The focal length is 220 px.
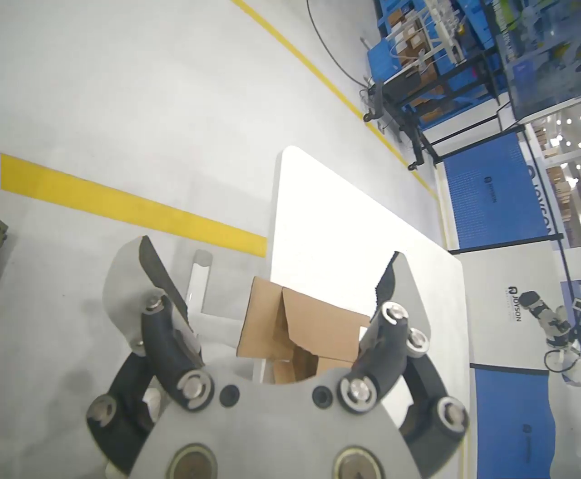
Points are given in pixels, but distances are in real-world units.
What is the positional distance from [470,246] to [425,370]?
377.4 centimetres

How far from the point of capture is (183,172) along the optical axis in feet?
2.79

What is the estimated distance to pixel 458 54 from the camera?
1.82 meters

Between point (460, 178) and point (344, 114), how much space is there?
2.53 metres

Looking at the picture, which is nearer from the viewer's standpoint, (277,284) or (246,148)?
(277,284)

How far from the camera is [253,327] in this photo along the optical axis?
22.3cm

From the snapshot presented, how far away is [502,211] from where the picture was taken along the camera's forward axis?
2.60 m

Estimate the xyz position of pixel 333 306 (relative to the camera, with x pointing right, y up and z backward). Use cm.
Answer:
(7.8, -8.9, -30.5)

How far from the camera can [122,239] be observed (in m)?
0.69

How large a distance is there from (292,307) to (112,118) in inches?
35.92

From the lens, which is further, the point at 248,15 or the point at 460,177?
the point at 460,177

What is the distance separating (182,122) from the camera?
88.1 centimetres

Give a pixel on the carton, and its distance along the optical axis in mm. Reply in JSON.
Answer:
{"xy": [298, 331], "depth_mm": 235}

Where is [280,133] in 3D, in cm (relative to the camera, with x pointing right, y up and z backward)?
(1.8, 64.1, -125.2)

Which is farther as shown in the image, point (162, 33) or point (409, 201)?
point (409, 201)

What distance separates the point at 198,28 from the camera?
1.01m

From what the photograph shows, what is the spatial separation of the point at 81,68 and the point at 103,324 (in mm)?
858

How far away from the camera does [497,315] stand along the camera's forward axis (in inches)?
96.56
